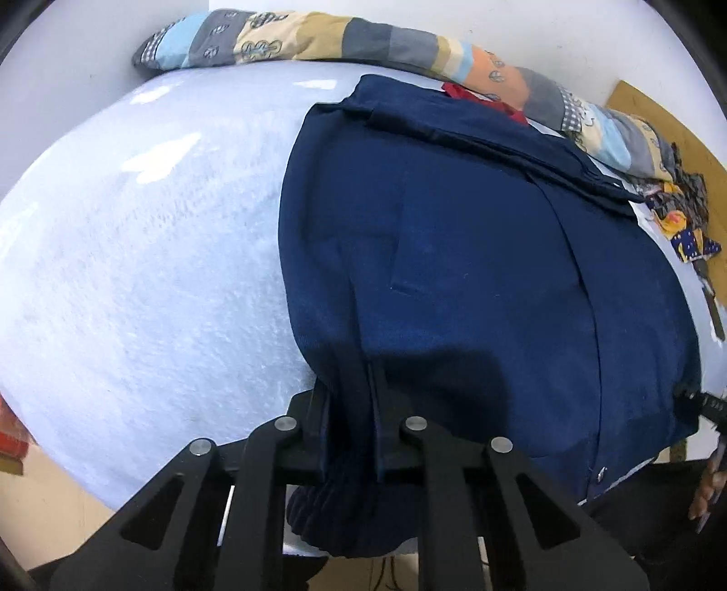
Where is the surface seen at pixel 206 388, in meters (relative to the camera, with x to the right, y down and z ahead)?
(-0.065, 0.042, 0.110)

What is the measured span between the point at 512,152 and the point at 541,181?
0.150 feet

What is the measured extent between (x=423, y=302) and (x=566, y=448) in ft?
0.382

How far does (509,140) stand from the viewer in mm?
259

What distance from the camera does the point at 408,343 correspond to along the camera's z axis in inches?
4.80

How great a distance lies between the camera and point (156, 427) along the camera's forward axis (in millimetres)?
96

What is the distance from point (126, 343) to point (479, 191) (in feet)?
0.865

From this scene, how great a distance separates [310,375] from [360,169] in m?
0.153

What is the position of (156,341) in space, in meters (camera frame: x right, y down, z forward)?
(-0.098, 0.023, 0.116)

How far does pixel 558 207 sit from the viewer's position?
0.212 metres

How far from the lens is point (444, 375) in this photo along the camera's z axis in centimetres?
11.8

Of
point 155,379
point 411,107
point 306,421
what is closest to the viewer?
point 306,421

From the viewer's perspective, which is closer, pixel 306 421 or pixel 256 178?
pixel 306 421

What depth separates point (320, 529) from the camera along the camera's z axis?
83mm

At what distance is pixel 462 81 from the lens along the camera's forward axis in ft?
1.583

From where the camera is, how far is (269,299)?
13.7cm

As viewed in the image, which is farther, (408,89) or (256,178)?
(408,89)

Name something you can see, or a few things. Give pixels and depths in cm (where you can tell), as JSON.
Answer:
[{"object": "long patchwork quilt roll", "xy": [345, 38]}, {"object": "red garment", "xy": [457, 92], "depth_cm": 39.7}, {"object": "large navy blue jacket", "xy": [477, 254], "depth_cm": 16.0}, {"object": "pale blue blanket", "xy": [150, 272], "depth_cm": 13.5}]
